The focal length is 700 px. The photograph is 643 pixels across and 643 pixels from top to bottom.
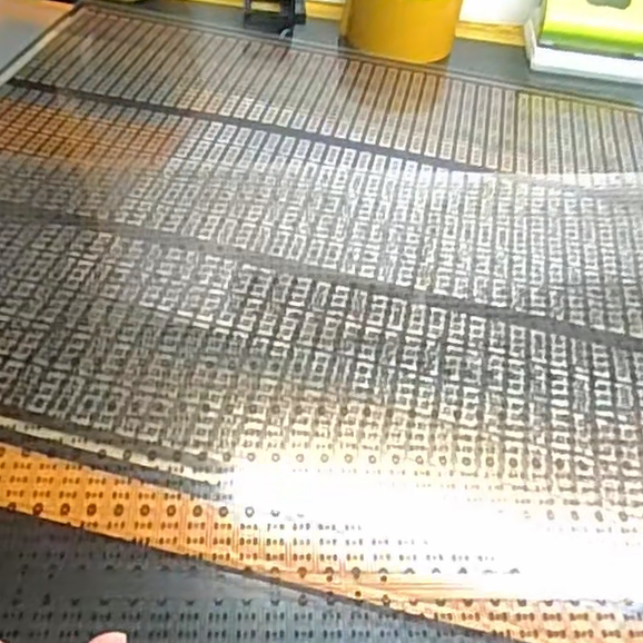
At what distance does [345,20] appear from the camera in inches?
23.37

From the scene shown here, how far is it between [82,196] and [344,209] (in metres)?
0.154

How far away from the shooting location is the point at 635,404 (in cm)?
33.7

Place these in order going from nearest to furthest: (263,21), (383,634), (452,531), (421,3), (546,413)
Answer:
(383,634) → (452,531) → (546,413) → (421,3) → (263,21)

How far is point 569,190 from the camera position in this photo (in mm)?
457

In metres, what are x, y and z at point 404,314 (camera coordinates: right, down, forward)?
(0.043, -0.004, 0.363)

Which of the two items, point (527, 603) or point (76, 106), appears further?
point (76, 106)

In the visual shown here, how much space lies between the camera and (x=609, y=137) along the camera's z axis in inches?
20.26

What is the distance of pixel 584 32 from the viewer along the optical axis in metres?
0.584

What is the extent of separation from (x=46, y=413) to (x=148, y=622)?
10.1cm

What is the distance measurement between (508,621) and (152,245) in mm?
249

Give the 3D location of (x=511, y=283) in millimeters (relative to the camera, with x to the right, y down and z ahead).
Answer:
(104, -21, 389)

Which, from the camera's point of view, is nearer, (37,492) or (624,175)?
(37,492)

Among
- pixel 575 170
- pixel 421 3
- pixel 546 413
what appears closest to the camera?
pixel 546 413

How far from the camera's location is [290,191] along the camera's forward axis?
1.391 ft

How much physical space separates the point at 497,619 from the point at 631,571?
5.9cm

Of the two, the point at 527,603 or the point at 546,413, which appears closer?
the point at 527,603

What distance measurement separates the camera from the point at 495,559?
0.276 m

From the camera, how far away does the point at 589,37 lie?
58.7 centimetres

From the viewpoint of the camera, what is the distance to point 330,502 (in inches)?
11.22

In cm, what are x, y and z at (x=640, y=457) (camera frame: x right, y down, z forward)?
(14.1, 6.0, 31.6)

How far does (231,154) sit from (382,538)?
269mm

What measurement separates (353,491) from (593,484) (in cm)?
10.4
